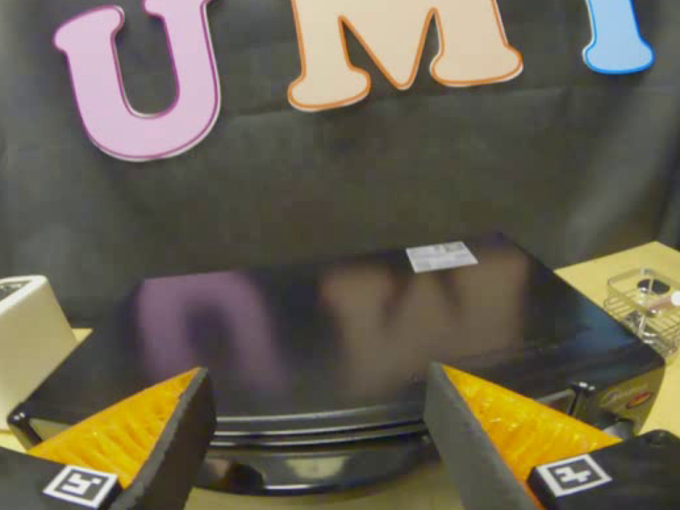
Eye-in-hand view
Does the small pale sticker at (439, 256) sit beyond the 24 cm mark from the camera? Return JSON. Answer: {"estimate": true}
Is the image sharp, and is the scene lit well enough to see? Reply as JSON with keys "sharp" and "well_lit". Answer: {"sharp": false, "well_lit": true}
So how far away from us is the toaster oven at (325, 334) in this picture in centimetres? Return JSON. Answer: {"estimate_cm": 24.2}
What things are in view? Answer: Black appliance, gripper fingers, colourful letters, dark cloth, wire basket, white object, table
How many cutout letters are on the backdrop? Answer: Three
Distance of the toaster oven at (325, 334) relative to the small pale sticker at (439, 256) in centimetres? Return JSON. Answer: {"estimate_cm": 13.7}
